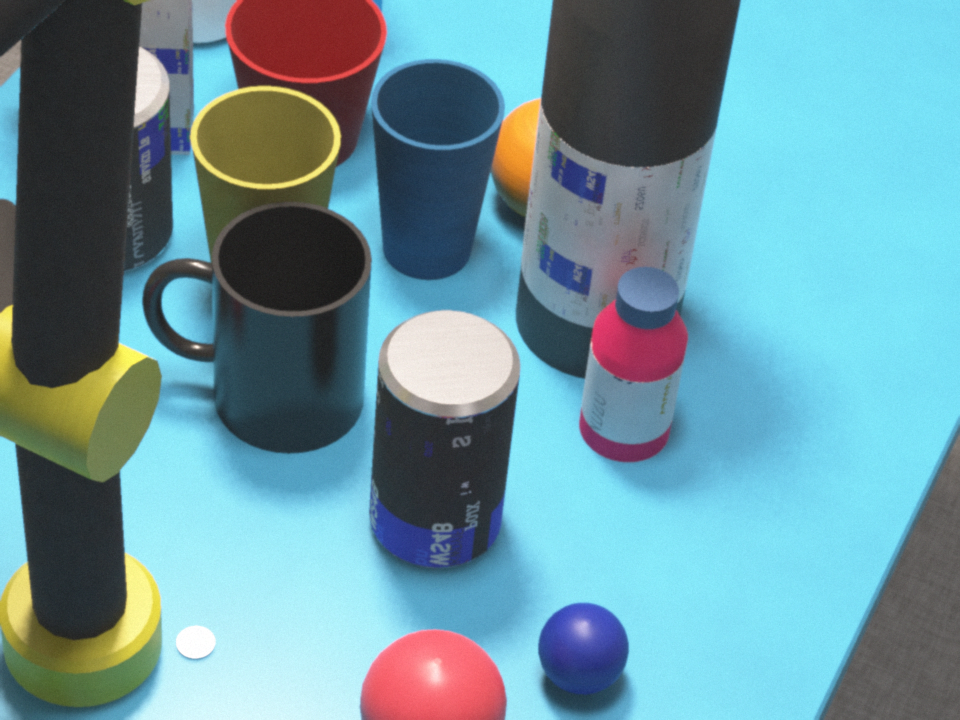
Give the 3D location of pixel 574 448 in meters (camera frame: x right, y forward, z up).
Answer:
(0.049, 1.277, -0.045)

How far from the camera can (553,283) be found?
1.271m

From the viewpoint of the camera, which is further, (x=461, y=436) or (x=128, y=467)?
(x=128, y=467)

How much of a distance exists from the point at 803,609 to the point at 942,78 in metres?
0.417

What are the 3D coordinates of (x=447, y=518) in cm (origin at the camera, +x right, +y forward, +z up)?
(-1.5, 118.5, -7.6)

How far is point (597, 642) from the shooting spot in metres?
1.147

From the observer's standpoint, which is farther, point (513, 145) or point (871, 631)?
point (871, 631)

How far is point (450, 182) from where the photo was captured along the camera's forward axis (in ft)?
4.217

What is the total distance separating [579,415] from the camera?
50.87 inches

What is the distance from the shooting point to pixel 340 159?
55.12 inches

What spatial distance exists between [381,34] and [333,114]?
5.1cm

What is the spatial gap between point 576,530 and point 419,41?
1.227 feet

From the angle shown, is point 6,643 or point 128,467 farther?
point 128,467

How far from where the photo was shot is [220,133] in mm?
1282

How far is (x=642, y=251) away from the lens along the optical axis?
1239mm

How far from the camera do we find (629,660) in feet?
3.906

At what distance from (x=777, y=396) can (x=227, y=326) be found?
299 mm

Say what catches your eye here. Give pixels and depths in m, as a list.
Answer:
- coin (195, 643): 1.177 m
- cup (433, 177): 1.281 m
